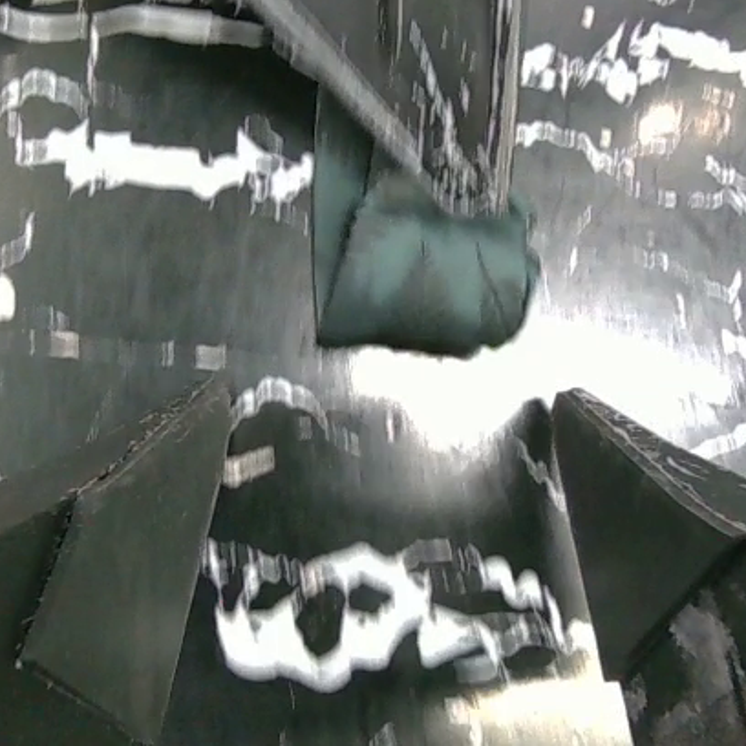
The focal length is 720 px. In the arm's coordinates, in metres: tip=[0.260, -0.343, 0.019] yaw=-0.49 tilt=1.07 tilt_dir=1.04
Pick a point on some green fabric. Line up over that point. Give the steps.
Green fabric: at (421, 278)
Going straight down, the gripper lands at: (386, 408)
Offset right in the picture: about 0.006 m
Offset up in the picture: about 0.027 m
Picture right, in the arm's axes = (cos(yaw), sin(yaw)) = (cos(-0.49), sin(-0.49)) = (0.882, -0.471)
Picture up, in the arm's axes = (-sin(yaw), cos(yaw)) = (0.471, 0.882)
Move = offset right * picture right + offset up * picture up = 0.006 * (0.882, -0.471) + 0.027 * (0.471, 0.882) = (0.018, 0.021) m
New position = tip + move = (0.260, -0.343) + (0.018, 0.021) = (0.278, -0.322) m
Distance to move = sqrt(0.018^2 + 0.021^2) = 0.028 m
Lined up to begin with (within 0.02 m)? 0.028 >= 0.02, so no
